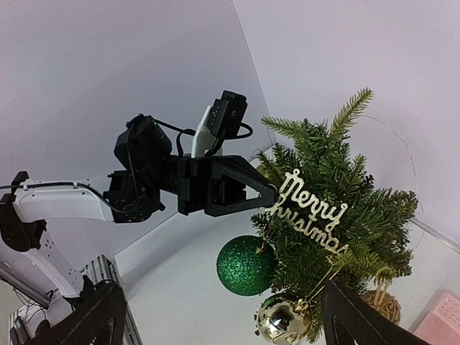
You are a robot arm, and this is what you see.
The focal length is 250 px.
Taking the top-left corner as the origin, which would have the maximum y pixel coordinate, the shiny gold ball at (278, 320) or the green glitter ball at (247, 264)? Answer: the shiny gold ball
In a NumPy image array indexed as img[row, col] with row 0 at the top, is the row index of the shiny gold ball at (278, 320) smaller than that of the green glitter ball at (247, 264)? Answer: no
